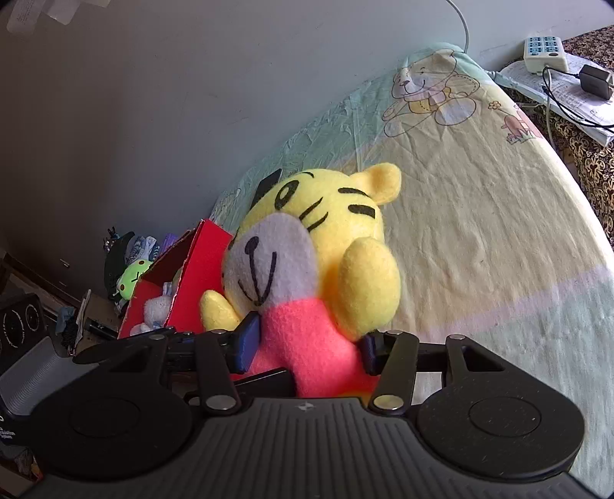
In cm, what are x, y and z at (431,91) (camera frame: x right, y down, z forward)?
(19.3, -24.7, 36.9)

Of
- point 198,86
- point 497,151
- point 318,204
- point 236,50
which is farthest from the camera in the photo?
point 198,86

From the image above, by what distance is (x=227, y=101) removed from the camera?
61.6cm

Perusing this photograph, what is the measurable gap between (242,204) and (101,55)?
59.3 cm

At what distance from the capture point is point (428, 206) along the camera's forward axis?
0.279 metres

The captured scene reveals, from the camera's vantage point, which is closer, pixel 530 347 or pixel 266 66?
pixel 530 347

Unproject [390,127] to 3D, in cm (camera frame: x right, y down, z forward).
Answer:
(12.7, -18.7, 40.0)

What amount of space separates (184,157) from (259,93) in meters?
0.311

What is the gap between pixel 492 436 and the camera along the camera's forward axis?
0.040 m

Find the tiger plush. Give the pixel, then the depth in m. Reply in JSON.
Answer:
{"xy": [307, 250], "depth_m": 0.120}

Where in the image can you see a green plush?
[132, 275]

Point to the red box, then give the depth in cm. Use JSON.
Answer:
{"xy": [203, 265], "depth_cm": 33.6}

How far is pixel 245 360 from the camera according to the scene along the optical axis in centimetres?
9.9

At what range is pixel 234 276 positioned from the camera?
0.148 meters

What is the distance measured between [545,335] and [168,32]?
80.0cm

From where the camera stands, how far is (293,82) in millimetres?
569

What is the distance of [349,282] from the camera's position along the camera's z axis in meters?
0.101

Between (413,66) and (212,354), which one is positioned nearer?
(212,354)

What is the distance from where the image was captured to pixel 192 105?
0.622 metres

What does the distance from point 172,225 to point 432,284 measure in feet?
3.306

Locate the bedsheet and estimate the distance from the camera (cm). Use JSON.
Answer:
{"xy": [480, 230], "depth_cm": 22.2}
